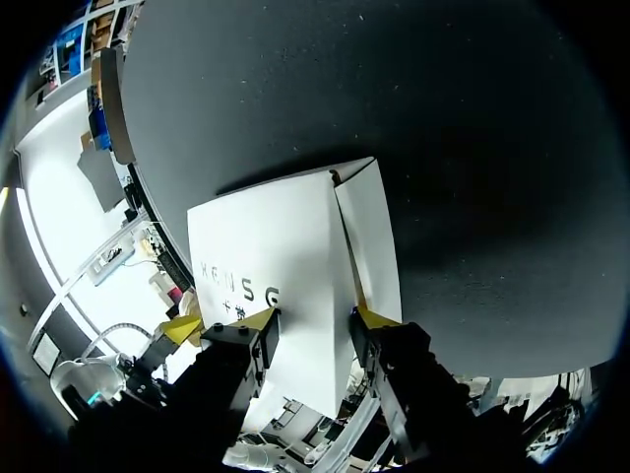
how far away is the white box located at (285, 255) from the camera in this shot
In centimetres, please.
Roughly 10.3 centimetres.
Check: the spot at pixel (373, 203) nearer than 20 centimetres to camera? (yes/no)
Yes.
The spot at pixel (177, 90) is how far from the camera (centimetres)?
Roughly 15.3 centimetres.
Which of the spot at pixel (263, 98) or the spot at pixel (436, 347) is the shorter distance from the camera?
The spot at pixel (263, 98).
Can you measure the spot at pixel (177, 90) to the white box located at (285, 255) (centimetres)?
Roughly 23.8 centimetres.
